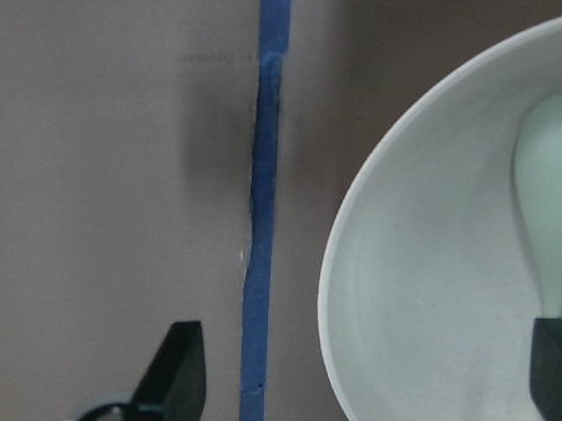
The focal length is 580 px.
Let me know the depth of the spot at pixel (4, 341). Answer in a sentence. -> Its depth is about 23.1 centimetres.
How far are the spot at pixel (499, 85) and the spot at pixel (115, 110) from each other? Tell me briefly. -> 12.9 centimetres
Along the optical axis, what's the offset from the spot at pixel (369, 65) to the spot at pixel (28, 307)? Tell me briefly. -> 3.6 centimetres.
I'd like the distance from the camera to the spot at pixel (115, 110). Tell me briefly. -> About 19.8 centimetres.
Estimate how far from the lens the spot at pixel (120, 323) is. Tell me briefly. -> Around 22.8 centimetres.
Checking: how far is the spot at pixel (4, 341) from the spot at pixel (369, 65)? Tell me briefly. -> Roughly 17.1 centimetres in a straight line.
